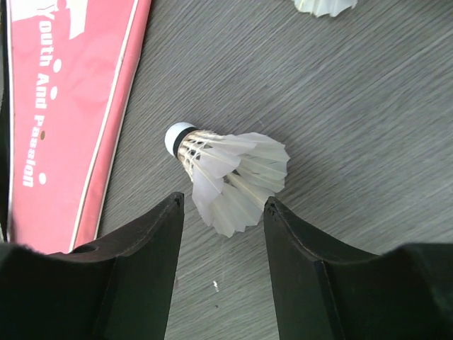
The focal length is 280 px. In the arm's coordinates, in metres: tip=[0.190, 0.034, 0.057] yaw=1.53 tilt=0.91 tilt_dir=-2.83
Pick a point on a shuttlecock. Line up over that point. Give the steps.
Shuttlecock: pixel (225, 197)
Spot straight below the gripper: (237, 198)
Error right in the image ≈ -0.006 m
Error up in the image ≈ 0.001 m
Image right, in the arm's axes = (cos(yaw), sin(yaw)) = (cos(1.53), sin(1.53)) = (0.041, 0.999)
Image up, in the arm's axes = (-sin(yaw), cos(yaw)) = (-0.999, 0.041)
Move = error right × image right + error up × image up = -0.006 × (0.041, 0.999) + 0.001 × (-0.999, 0.041) = (-0.001, -0.006) m
Target = tip + move = (0.190, 0.034) + (-0.001, -0.006) = (0.189, 0.028) m
Length of the move = √((-0.001)² + (-0.006)²) = 0.006 m
Already lined up (within 0.02 m)? 0.006 < 0.02, so yes
